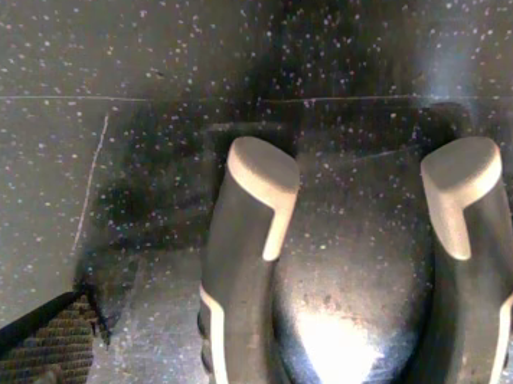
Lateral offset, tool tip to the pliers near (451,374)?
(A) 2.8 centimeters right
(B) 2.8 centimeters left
A
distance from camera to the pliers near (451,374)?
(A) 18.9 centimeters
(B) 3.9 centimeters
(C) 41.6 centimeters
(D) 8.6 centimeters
D
